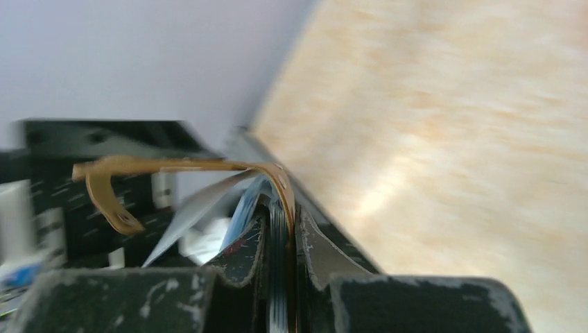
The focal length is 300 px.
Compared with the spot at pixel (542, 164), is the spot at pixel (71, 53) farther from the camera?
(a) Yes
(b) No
a
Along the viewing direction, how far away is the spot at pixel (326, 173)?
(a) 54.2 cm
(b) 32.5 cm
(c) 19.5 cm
a
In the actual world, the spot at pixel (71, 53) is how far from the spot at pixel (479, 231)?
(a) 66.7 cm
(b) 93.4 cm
a
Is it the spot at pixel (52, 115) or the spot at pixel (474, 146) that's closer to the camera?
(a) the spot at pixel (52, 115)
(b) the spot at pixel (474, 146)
b
